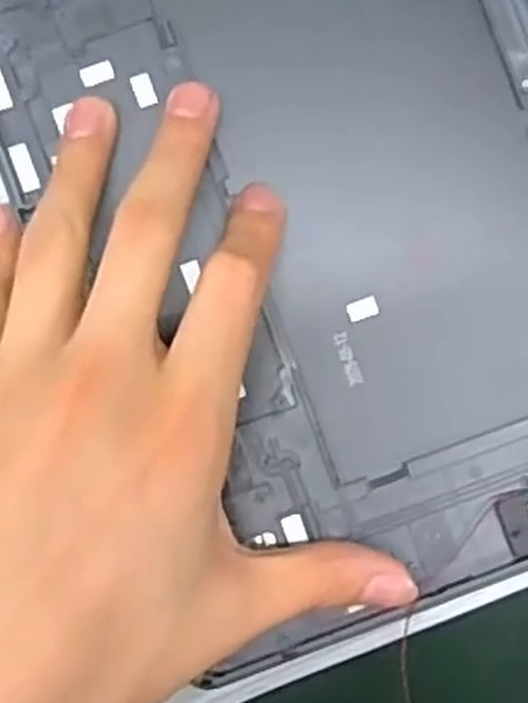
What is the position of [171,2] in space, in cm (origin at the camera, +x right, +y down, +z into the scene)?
(-2.8, -10.6, 28.4)

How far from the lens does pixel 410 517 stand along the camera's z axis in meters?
0.275

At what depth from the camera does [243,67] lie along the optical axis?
11.19 inches

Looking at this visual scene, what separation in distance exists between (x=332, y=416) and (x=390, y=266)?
0.049m

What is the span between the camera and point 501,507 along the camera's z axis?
274 millimetres

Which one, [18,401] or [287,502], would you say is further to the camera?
[287,502]

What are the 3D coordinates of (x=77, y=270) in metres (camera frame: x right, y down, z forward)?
(-0.049, -0.021, 0.244)

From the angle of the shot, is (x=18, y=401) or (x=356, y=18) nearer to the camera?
(x=18, y=401)

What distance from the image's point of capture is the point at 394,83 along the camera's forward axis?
28.4 cm

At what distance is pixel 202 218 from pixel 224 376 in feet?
0.213

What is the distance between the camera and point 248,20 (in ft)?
0.934

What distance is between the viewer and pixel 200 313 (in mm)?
236

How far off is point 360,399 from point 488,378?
0.131ft

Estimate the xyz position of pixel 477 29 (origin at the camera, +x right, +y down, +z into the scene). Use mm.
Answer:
(65, -98, 281)

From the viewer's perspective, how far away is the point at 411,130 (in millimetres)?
284

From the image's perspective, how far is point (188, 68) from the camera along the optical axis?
0.283 m

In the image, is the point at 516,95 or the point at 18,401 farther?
the point at 516,95

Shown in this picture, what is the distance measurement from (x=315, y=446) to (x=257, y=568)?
4.6 centimetres

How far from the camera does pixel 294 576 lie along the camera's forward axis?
0.251 m

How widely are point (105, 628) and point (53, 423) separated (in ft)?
0.164

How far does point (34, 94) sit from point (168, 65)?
0.042 m
